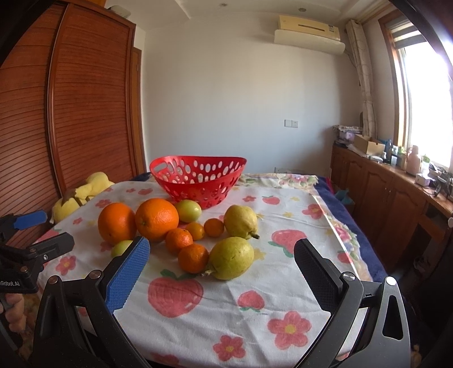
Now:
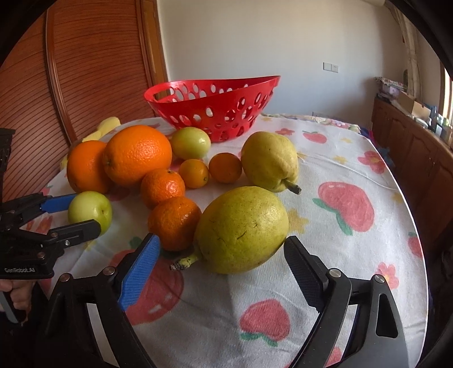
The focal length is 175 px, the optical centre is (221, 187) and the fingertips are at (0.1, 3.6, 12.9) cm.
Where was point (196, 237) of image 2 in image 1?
[210, 261]
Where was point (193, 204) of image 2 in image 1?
[204, 247]
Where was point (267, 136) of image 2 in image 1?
[239, 208]
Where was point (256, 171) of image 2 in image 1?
[234, 229]
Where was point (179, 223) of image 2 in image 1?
[200, 256]
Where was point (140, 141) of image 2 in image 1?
[164, 211]
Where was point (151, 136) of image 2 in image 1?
[168, 207]
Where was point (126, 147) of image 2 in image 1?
[157, 214]
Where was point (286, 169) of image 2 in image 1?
[250, 226]
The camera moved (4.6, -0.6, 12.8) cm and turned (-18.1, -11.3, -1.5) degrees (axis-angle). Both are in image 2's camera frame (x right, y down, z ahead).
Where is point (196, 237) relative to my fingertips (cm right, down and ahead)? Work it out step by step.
In image 1: (210, 261)
Lens distortion: small
Corrected for the turn = (210, 261) rotated by (18.1, 11.3, 1.5) degrees = (243, 202)
Shift in x = 243 - 196 = 47 px
Pixels from centre = 243 - 221 = 22 px
Depth = (focal length × move right - pixels from centre × move ahead) / shift = (175 × 4.6 - 22 × 12.8) / 47 = (805 - 281.6) / 47 = 523.4 / 47 = 11.1 cm
Right of the camera ≈ -1.7 cm
Down from the camera ≈ 3.3 cm
From the fingertips = (right, down, depth) - fingertips = (-1.7, 3.3, 11.1) - (0.1, 3.6, 12.9) = (-1.8, -0.3, -1.8) cm
Between the fingers? yes
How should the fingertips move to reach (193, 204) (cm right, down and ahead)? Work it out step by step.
In image 1: (204, 247)
Lens distortion: small
Corrected for the turn = (204, 247) rotated by (18.1, 11.3, 1.5) degrees = (238, 189)
Shift in x = 238 - 193 = 45 px
Pixels from centre = 238 - 221 = 17 px
Depth = (focal length × move right - pixels from centre × move ahead) / shift = (175 × 4.6 - 17 × 12.8) / 45 = (805 - 217.6) / 45 = 587.4 / 45 = 13.1 cm
Right of the camera = (x - centre x) × depth / focal length = (193 - 221) × 13.1 / 175 = -2.1 cm
Down from the camera = (y - centre y) × depth / focal length = (204 - 187) × 13.1 / 175 = 1.3 cm
From the fingertips = (right, down, depth) - fingertips = (-2.1, 1.3, 13.1) - (0.1, 3.6, 12.9) = (-2.2, -2.3, 0.2) cm
Between the fingers? no
